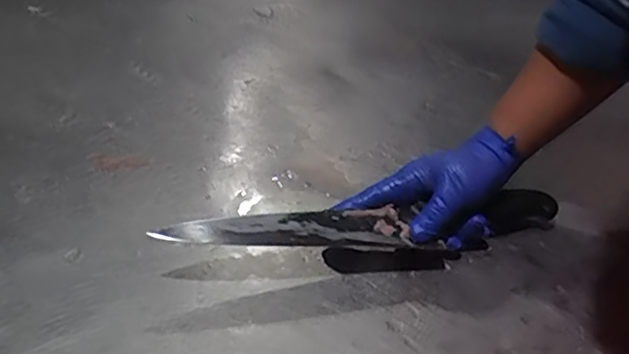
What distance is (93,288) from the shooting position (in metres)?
0.498

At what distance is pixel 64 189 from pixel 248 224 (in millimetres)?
209

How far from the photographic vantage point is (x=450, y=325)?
0.489 metres

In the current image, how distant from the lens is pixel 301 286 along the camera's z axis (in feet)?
1.659

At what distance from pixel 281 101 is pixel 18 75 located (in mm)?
337

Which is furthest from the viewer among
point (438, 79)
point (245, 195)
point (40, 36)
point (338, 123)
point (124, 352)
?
point (40, 36)

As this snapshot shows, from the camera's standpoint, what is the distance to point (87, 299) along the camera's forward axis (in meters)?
0.489

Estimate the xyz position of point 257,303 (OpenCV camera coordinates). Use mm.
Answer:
(-46, 101, 486)

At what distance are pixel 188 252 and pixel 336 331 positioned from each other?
147 millimetres

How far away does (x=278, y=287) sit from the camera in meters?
0.504

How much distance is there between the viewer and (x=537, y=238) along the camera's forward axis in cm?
56.4

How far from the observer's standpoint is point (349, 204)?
0.529 m

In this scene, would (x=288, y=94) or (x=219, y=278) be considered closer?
(x=219, y=278)

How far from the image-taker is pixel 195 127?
2.223 feet

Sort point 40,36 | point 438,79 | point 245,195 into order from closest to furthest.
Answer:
1. point 245,195
2. point 438,79
3. point 40,36

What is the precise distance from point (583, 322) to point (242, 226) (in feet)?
0.937

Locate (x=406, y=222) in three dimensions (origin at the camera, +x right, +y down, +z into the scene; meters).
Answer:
(0.081, 0.040, 0.534)

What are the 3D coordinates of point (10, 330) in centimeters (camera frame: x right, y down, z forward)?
(-23.2, 11.8, 46.4)

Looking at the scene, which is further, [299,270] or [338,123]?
[338,123]

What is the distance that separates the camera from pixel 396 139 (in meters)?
0.667

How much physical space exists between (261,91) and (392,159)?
0.194 meters

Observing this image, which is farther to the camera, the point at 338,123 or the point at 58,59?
the point at 58,59

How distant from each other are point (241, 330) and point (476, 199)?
228 mm
